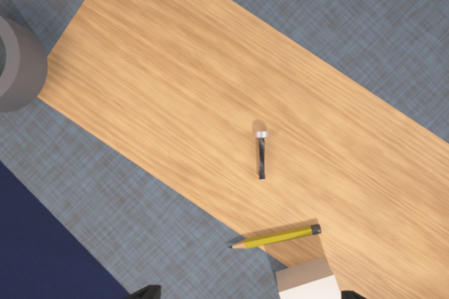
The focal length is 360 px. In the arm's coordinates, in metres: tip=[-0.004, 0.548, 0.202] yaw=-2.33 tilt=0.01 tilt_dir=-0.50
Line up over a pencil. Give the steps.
Pencil: pixel (278, 237)
Where the gripper would land: (253, 201)
Error right in the picture ≈ 0.029 m
Error up in the picture ≈ -0.038 m
Picture right, in the arm's axes = (cos(yaw), sin(yaw)) = (cos(-2.33), sin(-2.33)) = (-0.688, -0.725)
Picture up, in the arm's axes = (-sin(yaw), cos(yaw)) = (0.725, -0.688)
Move = error right · picture right + error up · picture up = 0.029 · (-0.688, -0.725) + (-0.038) · (0.725, -0.688) = (-0.048, 0.005) m
New position = tip + move = (-0.004, 0.548) + (-0.048, 0.005) = (-0.052, 0.553) m
Distance to move = √((-0.048)² + 0.005²) = 0.048 m
Lined up before moving (within 0.02 m)? 0.048 ≥ 0.02, so no
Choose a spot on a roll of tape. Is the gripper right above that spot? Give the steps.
Roll of tape: pixel (18, 68)
Where the gripper would land: (253, 201)
Error right in the picture ≈ -0.238 m
Error up in the picture ≈ 0.133 m
Picture right, in the arm's axes = (cos(yaw), sin(yaw)) = (cos(-2.33), sin(-2.33)) = (-0.688, -0.725)
Picture up, in the arm's axes = (-sin(yaw), cos(yaw)) = (0.725, -0.688)
Move = error right · picture right + error up · picture up = -0.238 · (-0.688, -0.725) + 0.133 · (0.725, -0.688) = (0.260, 0.081) m
New position = tip + move = (-0.004, 0.548) + (0.260, 0.081) = (0.256, 0.629) m
Distance to move = √(0.260² + 0.081²) = 0.272 m
Lined up (within 0.02 m)? 0.272 ≥ 0.02, so no
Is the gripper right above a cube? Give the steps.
Cube: pixel (309, 288)
Where the gripper would land: (253, 201)
Error right in the picture ≈ 0.055 m
Error up in the picture ≈ -0.074 m
Picture right, in the arm's axes = (cos(yaw), sin(yaw)) = (cos(-2.33), sin(-2.33)) = (-0.688, -0.725)
Picture up, in the arm's axes = (-sin(yaw), cos(yaw)) = (0.725, -0.688)
Move = error right · picture right + error up · picture up = 0.055 · (-0.688, -0.725) + (-0.074) · (0.725, -0.688) = (-0.091, 0.011) m
New position = tip + move = (-0.004, 0.548) + (-0.091, 0.011) = (-0.095, 0.559) m
Distance to move = √((-0.091)² + 0.011²) = 0.092 m
Lined up (within 0.02 m)? 0.092 ≥ 0.02, so no
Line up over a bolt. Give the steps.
Bolt: pixel (261, 152)
Where the gripper would land: (253, 201)
Error right in the picture ≈ 0.008 m
Error up in the picture ≈ 0.054 m
Picture right, in the arm's axes = (cos(yaw), sin(yaw)) = (cos(-2.33), sin(-2.33)) = (-0.688, -0.725)
Picture up, in the arm's axes = (-sin(yaw), cos(yaw)) = (0.725, -0.688)
Move = error right · picture right + error up · picture up = 0.008 · (-0.688, -0.725) + 0.054 · (0.725, -0.688) = (0.034, -0.043) m
New position = tip + move = (-0.004, 0.548) + (0.034, -0.043) = (0.030, 0.505) m
Distance to move = √(0.034² + (-0.043)²) = 0.055 m
Lined up before moving (within 0.02 m)? 0.055 ≥ 0.02, so no
